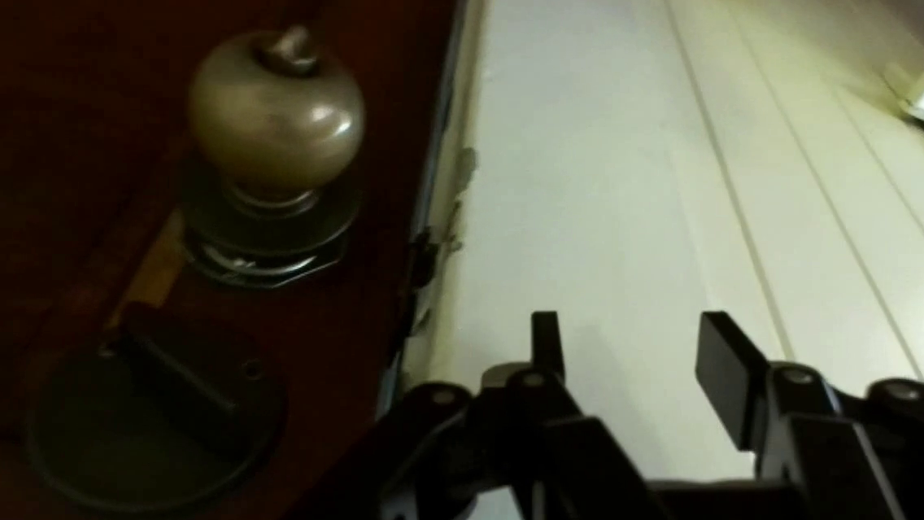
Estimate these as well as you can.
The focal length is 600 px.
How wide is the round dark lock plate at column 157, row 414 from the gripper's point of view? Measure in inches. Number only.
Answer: 2.4
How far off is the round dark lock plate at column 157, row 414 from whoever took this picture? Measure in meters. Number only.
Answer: 0.173
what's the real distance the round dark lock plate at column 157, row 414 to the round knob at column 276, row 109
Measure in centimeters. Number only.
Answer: 9.7
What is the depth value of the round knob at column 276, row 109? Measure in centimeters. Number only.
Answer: 18.5
